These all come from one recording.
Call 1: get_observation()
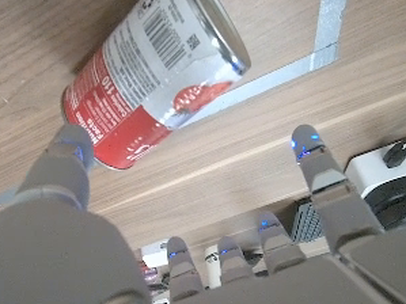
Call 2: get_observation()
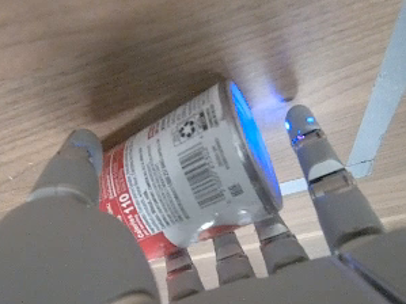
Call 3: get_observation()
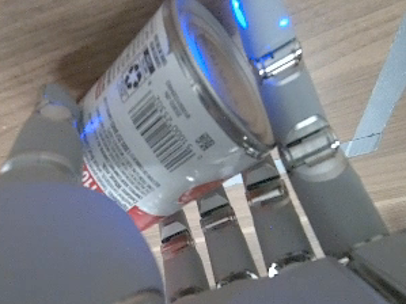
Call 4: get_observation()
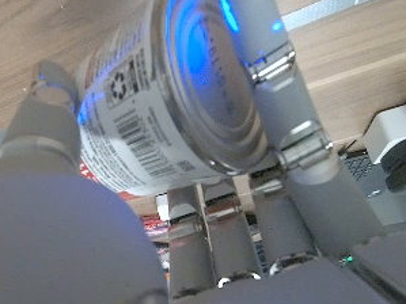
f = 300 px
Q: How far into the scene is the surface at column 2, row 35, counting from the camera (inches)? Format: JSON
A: {"result_in": 9.3}
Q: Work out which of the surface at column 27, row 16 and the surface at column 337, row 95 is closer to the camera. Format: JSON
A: {"result": "surface at column 27, row 16"}
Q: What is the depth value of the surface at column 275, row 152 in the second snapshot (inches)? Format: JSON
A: {"result_in": 8.5}
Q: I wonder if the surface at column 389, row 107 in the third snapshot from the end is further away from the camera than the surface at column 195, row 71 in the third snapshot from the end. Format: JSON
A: {"result": true}
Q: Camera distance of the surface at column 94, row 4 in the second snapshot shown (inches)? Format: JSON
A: {"result_in": 5.0}
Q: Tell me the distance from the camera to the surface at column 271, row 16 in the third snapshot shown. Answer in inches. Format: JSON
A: {"result_in": 4.1}
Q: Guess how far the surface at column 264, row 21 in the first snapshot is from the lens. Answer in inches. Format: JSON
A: {"result_in": 9.2}
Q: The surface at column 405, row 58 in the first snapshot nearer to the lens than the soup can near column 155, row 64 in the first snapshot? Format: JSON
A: {"result": false}
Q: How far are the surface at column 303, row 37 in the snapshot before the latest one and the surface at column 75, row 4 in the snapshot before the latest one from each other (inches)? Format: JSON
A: {"result_in": 4.1}
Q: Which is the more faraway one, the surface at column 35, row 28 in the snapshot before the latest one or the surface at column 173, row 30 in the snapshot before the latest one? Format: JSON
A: {"result": "surface at column 35, row 28 in the snapshot before the latest one"}
